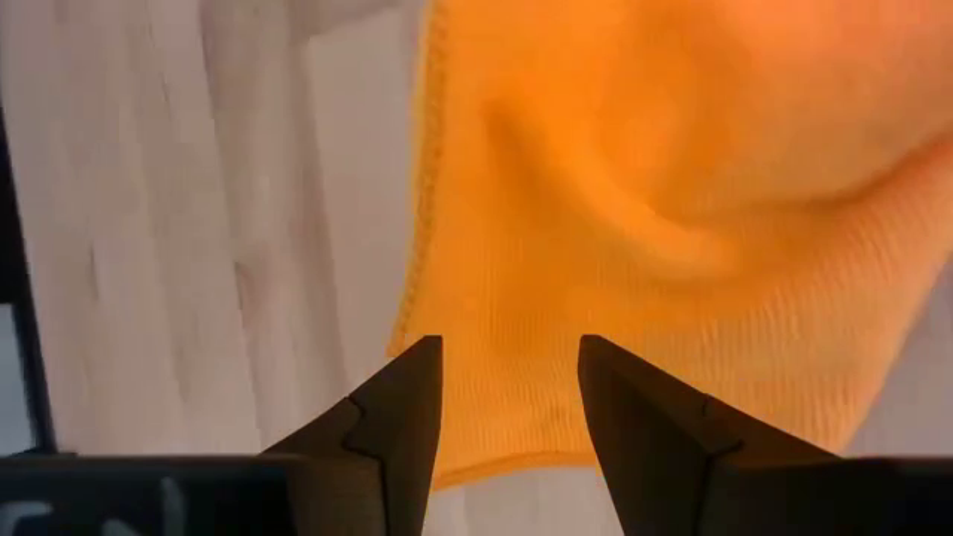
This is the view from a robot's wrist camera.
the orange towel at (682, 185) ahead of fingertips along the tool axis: 3.4 centimeters
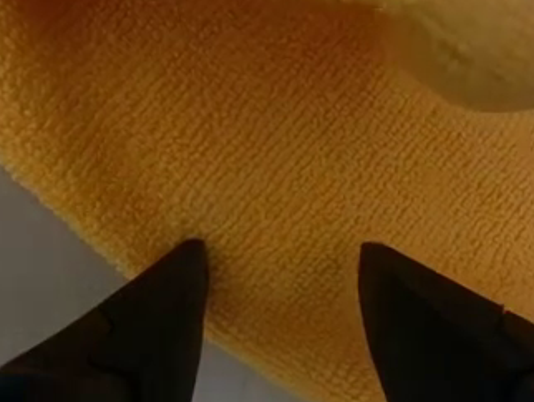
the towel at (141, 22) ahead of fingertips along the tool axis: 1.0 centimeters
